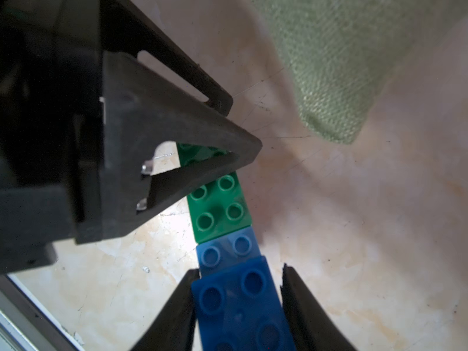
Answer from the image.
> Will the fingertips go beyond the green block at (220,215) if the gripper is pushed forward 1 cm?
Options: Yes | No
No
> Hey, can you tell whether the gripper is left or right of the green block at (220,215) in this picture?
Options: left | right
right
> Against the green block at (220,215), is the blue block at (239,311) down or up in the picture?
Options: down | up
down
